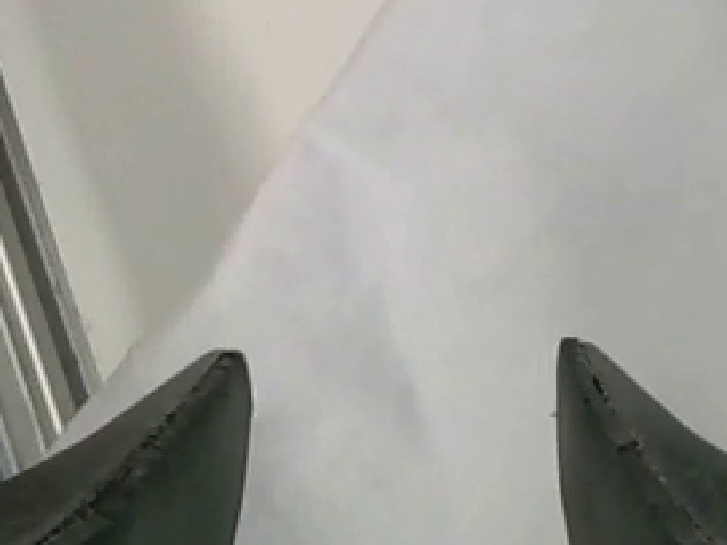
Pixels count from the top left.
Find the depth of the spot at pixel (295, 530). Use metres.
0.345 meters.
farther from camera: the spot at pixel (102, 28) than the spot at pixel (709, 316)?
Yes.
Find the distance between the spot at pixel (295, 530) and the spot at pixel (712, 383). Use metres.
0.160 meters.
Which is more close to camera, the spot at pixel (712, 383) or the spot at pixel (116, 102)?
The spot at pixel (712, 383).
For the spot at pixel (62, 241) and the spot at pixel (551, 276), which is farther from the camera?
The spot at pixel (62, 241).
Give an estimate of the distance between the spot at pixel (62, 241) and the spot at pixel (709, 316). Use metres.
0.279 meters.
